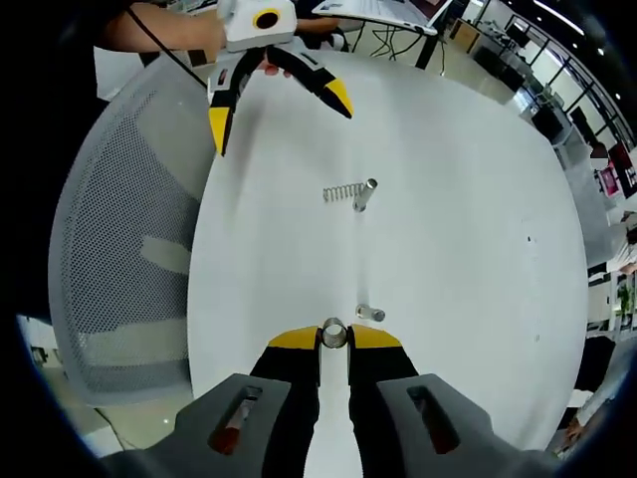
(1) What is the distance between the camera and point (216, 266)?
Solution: approximately 8.8 inches
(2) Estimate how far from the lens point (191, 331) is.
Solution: approximately 7.7 inches
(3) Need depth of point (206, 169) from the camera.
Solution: approximately 10.7 inches
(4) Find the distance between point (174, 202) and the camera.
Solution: approximately 8.9 inches
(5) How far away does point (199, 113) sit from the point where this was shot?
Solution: approximately 9.4 inches
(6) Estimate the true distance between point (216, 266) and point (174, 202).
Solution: approximately 4.3 inches
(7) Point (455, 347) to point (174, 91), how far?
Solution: approximately 20.7 inches
